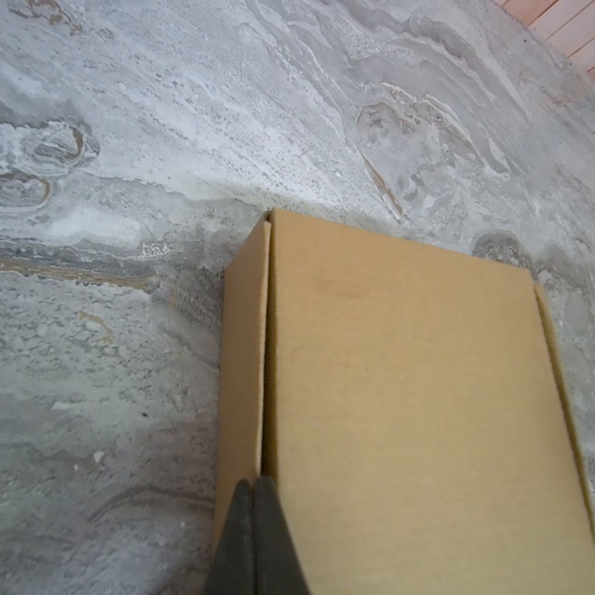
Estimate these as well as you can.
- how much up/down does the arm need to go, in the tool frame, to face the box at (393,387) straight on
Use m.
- Up 0.011 meters.
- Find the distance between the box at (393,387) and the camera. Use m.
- 0.116 meters.
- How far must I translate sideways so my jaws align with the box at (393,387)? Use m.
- Right 0.048 meters.
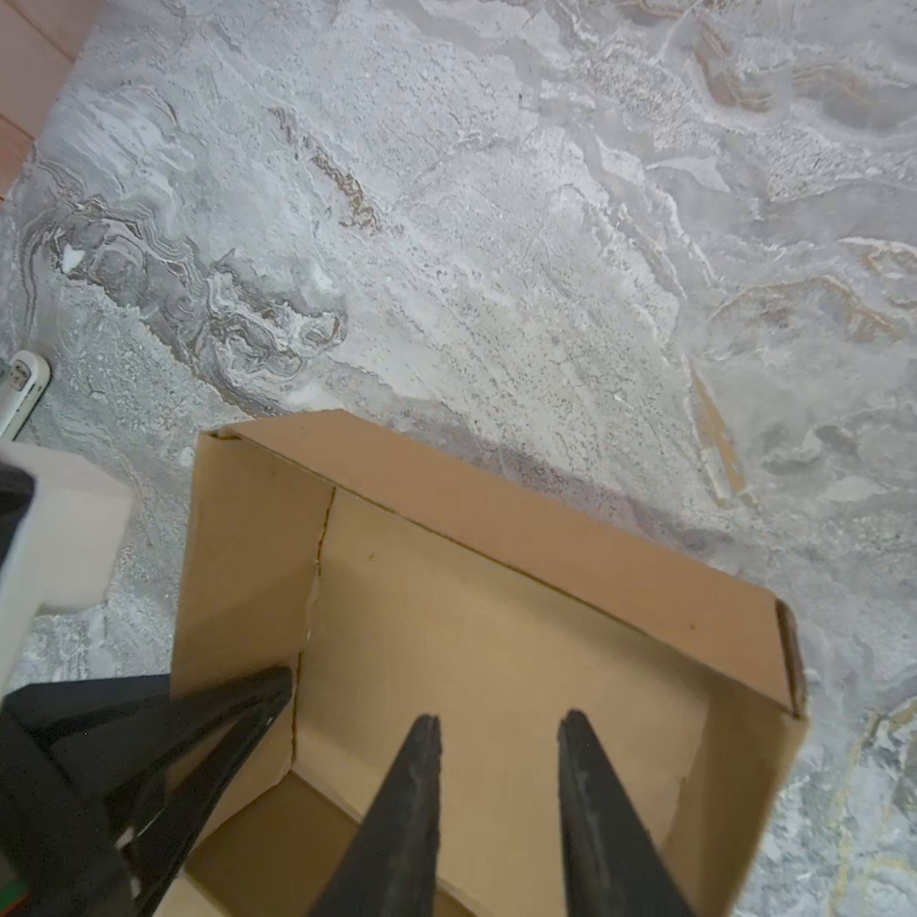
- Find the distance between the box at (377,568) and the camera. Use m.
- 0.190 meters.
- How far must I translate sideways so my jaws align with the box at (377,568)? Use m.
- Left 0.048 meters.
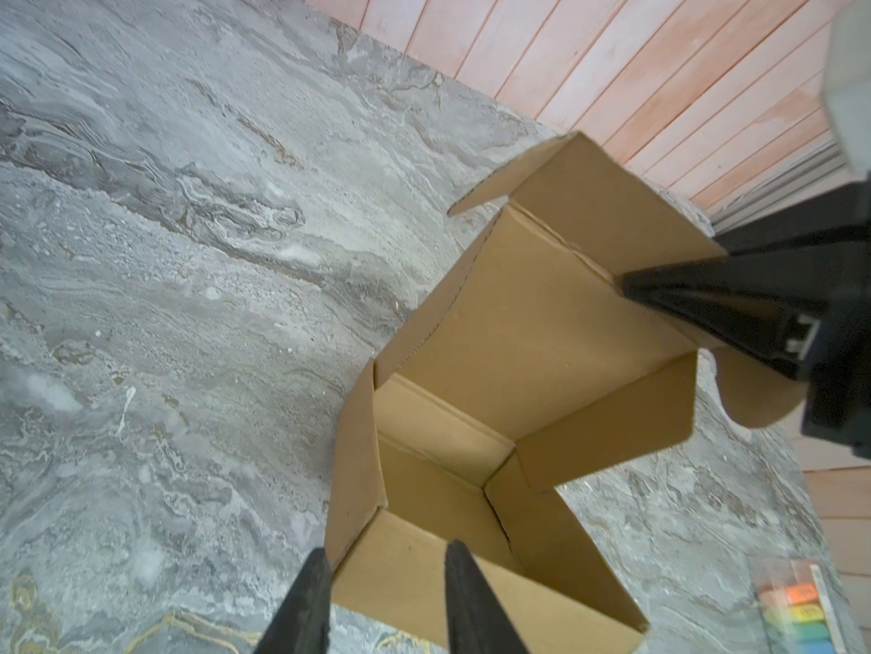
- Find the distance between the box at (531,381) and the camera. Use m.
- 0.258 meters.
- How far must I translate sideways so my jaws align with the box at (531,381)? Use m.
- Right 0.097 meters.
